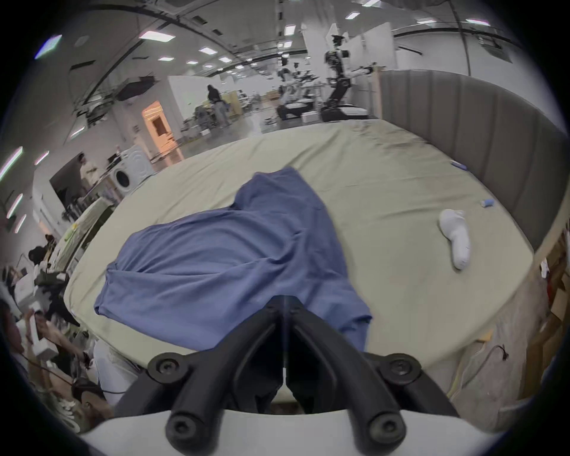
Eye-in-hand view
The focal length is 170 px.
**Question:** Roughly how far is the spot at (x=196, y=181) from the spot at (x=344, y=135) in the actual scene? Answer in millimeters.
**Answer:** Around 687 millimeters.

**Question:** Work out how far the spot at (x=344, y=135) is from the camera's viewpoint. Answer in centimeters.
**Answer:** Estimated at 67.4 centimeters.

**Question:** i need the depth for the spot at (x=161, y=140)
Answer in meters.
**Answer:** The depth is 5.503 meters.

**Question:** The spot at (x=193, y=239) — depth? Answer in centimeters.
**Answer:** 34.7 centimeters.

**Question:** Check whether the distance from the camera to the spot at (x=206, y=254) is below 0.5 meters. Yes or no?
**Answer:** yes

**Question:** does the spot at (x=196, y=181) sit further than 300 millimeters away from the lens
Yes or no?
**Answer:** yes

